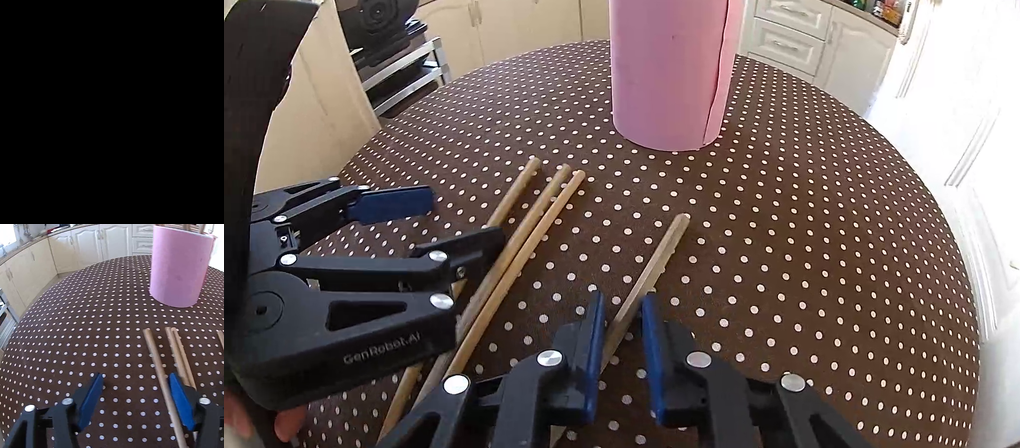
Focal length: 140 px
depth offset the surface at <139, 246> relative to the pink cup located at <180, 270>: 121 centimetres
depth offset the brown dotted table located at <69, 337> relative to the surface at <97, 444>: 8 centimetres
depth difference (the surface at <26, 367> farther than the surface at <128, 422>): 5 centimetres
range the pink cup located at <180, 270> to the surface at <139, 246>: 157 centimetres
depth of the surface at <175, 430>: 9 centimetres
range the surface at <175, 430> to the brown dotted table located at <69, 337>: 16 centimetres
farther one between the surface at <60, 277> and the surface at <101, 234>: The surface at <60, 277>
